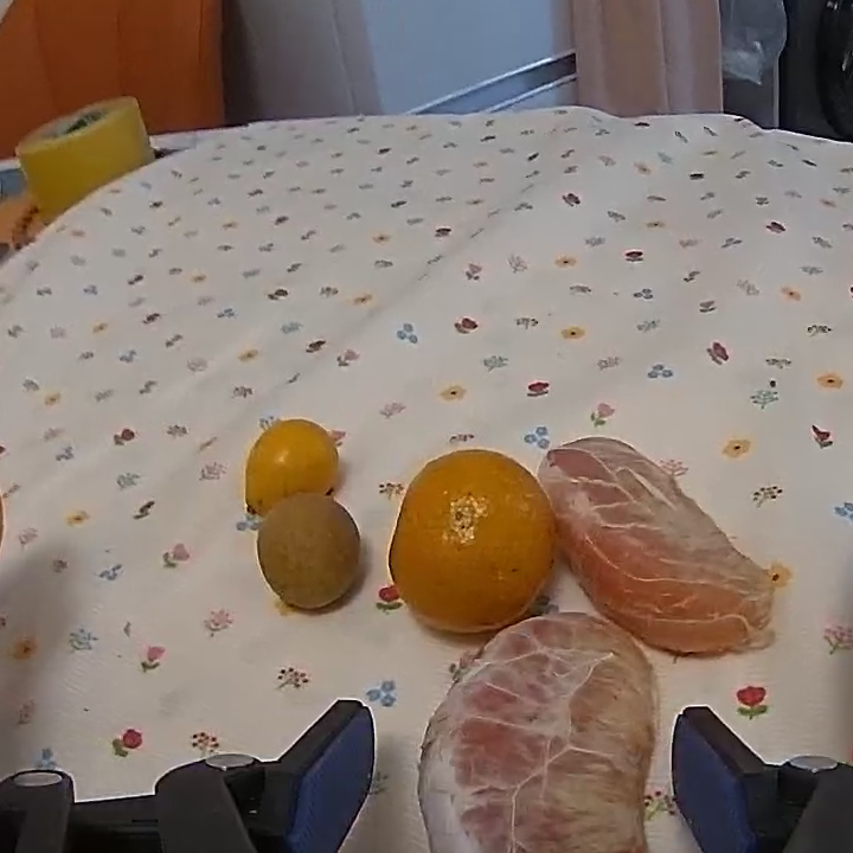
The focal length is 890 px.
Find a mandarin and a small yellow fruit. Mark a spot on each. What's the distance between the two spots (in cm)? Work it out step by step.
Mandarin: pixel (475, 542), depth ~ 18.1 cm
Small yellow fruit: pixel (292, 465), depth ~ 22.7 cm
Difference across the image ~ 5.4 cm
Depth difference = 22.7 - 18.1 = 4.6 cm
Total distance = sqrt(difference across the image**2 + depth difference**2) = sqrt(5.4**2 + 4.6**2) = 7.1 cm
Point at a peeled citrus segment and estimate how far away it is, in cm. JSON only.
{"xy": [552, 796], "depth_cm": 12.4}
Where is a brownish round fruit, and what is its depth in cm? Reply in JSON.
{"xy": [309, 547], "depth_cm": 20.2}
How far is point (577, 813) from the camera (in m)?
0.122
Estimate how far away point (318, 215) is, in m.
0.382
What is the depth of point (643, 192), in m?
0.365
